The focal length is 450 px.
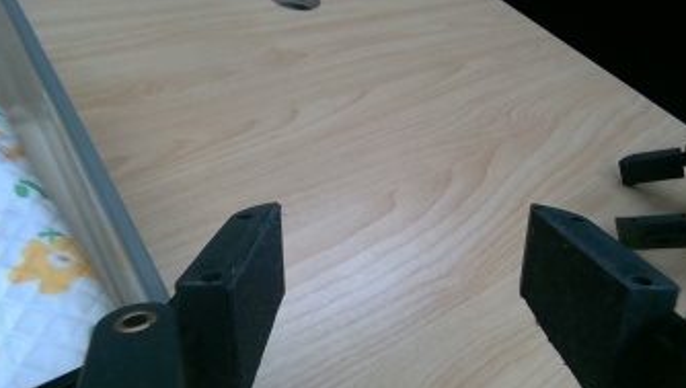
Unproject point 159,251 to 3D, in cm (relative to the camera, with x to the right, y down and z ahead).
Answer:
(-9.4, 3.0, 23.1)

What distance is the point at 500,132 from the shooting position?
353mm

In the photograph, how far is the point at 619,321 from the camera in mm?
68

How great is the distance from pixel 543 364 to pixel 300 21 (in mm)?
339

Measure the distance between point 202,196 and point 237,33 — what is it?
17.8 cm

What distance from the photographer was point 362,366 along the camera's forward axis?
8.18 inches

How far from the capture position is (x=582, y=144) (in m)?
0.362

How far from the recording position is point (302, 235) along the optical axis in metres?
0.253

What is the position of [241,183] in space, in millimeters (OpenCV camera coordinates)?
(-61, -6, 271)

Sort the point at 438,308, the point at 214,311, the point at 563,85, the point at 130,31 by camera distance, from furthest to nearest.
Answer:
the point at 563,85, the point at 130,31, the point at 438,308, the point at 214,311

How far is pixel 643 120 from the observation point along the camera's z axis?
0.407 meters

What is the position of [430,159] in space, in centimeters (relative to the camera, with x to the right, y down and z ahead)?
(6.2, -2.5, 31.5)

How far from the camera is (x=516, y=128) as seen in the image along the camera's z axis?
0.360 m

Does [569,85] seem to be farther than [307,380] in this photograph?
Yes

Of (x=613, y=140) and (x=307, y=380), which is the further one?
(x=613, y=140)

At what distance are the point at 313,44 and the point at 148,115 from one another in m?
0.157

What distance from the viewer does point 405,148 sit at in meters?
0.318

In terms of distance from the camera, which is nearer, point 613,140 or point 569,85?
point 613,140

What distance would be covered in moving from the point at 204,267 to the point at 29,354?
12.7 cm

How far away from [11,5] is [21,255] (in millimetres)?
107

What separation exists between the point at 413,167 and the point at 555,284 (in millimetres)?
223

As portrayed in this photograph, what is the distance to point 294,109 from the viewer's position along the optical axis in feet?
1.069

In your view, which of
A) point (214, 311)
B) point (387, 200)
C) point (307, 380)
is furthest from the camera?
point (387, 200)
